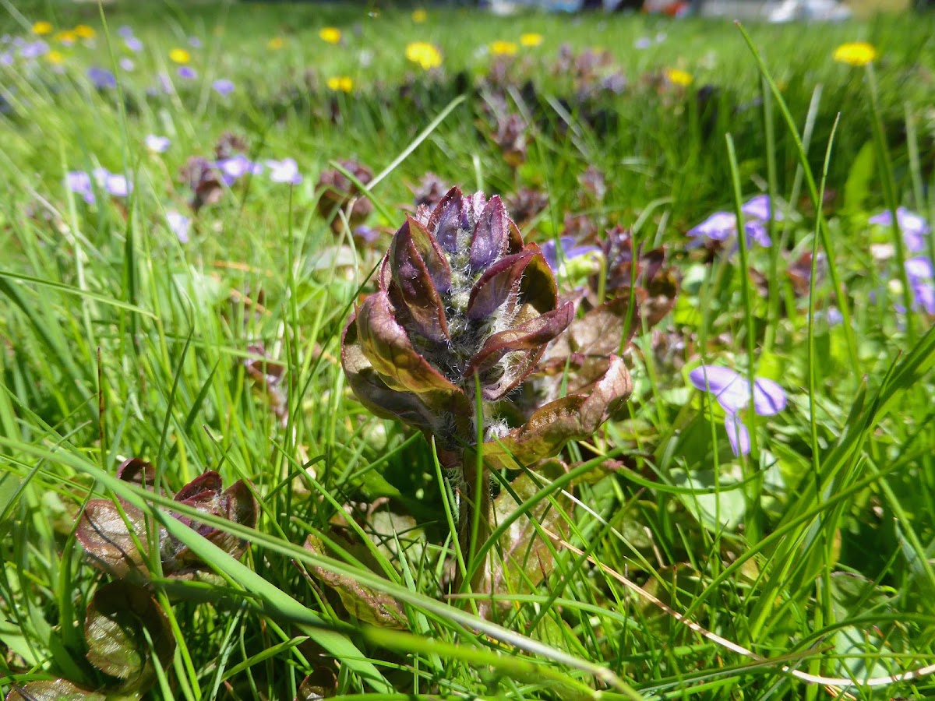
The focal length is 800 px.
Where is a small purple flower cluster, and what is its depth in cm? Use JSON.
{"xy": [729, 223], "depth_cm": 17.8}
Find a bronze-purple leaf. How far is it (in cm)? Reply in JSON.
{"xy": [565, 417], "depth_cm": 9.6}
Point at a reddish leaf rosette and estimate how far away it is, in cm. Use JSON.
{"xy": [467, 336], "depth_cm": 10.0}
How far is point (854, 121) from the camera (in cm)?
25.8
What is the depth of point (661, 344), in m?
0.155
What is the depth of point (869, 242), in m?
0.219
